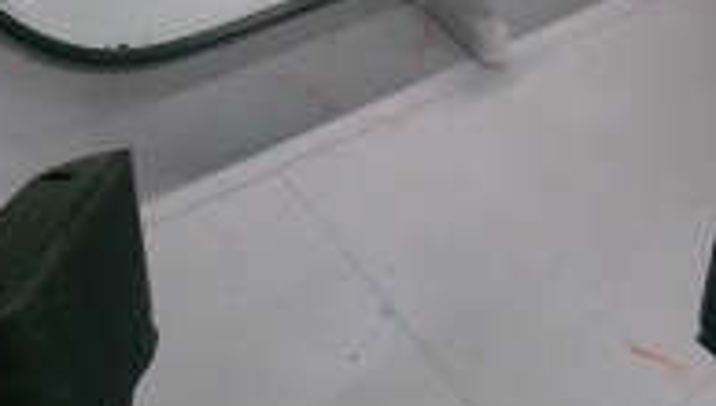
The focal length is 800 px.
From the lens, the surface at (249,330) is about 15.6 cm away.
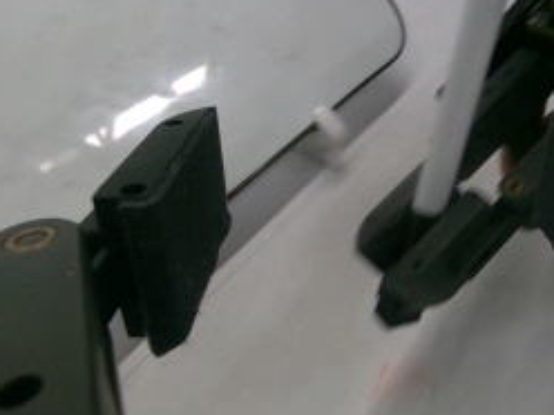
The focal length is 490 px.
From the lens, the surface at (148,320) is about 8.8 cm away.
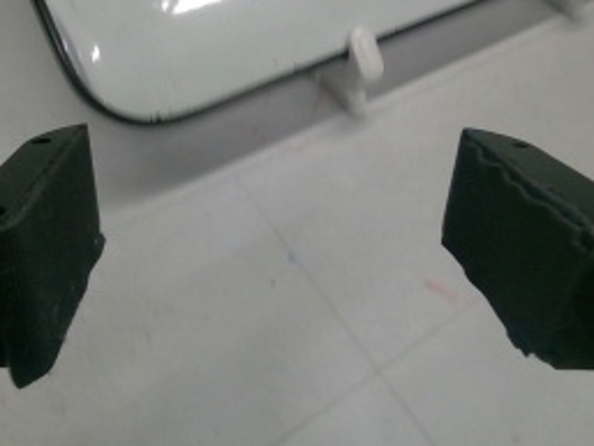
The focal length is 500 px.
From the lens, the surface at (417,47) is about 27.0 cm away.
